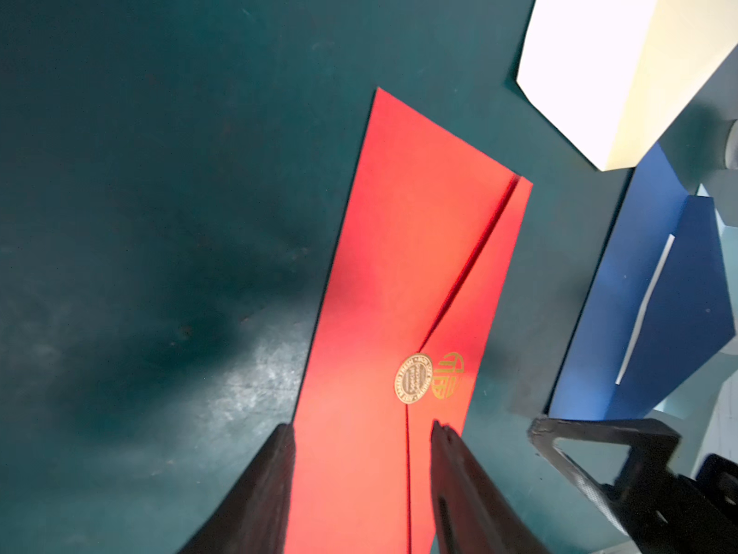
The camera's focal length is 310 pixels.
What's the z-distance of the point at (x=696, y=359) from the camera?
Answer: ~25.9 cm
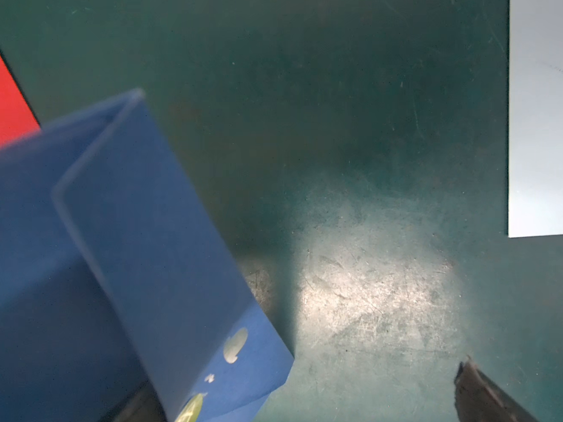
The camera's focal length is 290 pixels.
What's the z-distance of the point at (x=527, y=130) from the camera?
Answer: ~16.3 cm
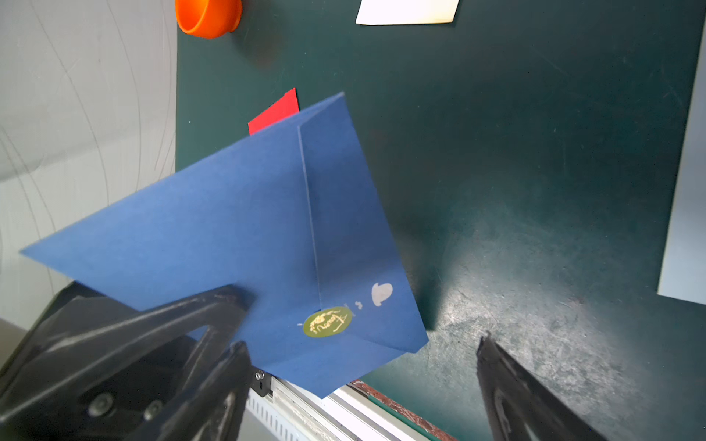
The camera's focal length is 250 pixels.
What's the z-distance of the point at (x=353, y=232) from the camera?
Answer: ~11.6 cm
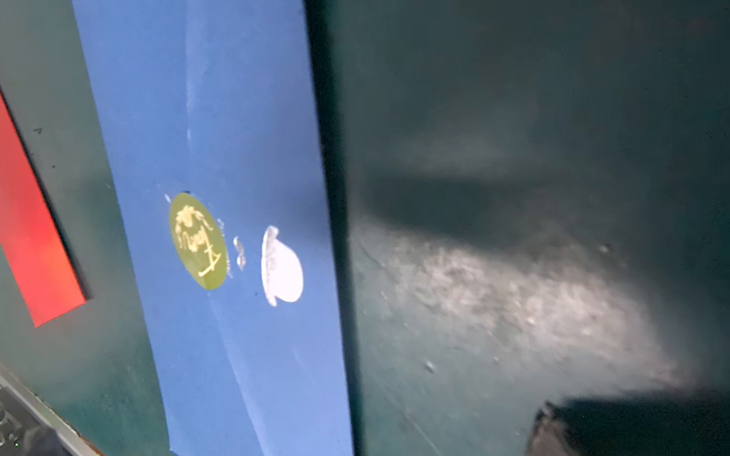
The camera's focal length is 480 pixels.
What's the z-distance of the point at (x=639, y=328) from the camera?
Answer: ~8.8 cm
